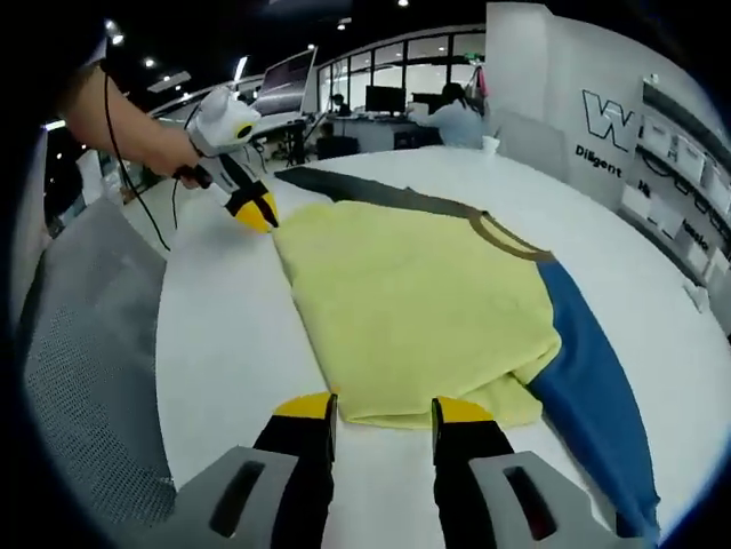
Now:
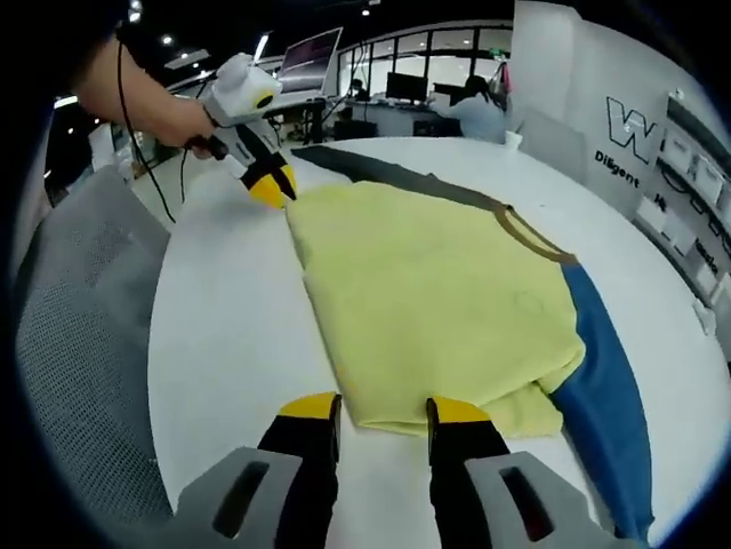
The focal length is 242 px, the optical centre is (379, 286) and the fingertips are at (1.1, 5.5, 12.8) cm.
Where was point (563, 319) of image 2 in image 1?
[539, 314]
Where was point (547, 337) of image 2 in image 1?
[523, 333]
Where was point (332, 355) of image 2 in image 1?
[321, 359]
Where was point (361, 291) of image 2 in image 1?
[344, 302]
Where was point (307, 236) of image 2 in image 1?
[293, 257]
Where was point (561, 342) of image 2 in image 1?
[537, 336]
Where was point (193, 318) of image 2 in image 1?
[193, 337]
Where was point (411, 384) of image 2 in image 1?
[392, 382]
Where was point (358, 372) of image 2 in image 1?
[343, 373]
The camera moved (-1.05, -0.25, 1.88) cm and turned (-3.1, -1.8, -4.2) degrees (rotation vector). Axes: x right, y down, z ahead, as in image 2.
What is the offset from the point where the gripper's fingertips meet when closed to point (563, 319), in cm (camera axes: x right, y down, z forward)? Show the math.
Same point in image 1: (539, 314)
Lens distortion: too large to triangulate
Depth ≈ 17.0 cm
Right of the camera ≈ 16.6 cm
Down from the camera ≈ 3.0 cm
Offset = (right, down, depth) - fingertips = (16.6, 3.0, 17.0) - (1.1, 5.5, 12.8) = (15.5, -2.5, 4.2) cm
Between the fingers? no
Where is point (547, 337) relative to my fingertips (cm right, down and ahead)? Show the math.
Same point in image 1: (523, 333)
Lens distortion: too large to triangulate
Depth ≈ 15.3 cm
Right of the camera ≈ 13.2 cm
Down from the camera ≈ 4.0 cm
Offset = (right, down, depth) - fingertips = (13.2, 4.0, 15.3) - (1.1, 5.5, 12.8) = (12.1, -1.5, 2.5) cm
Between the fingers? no
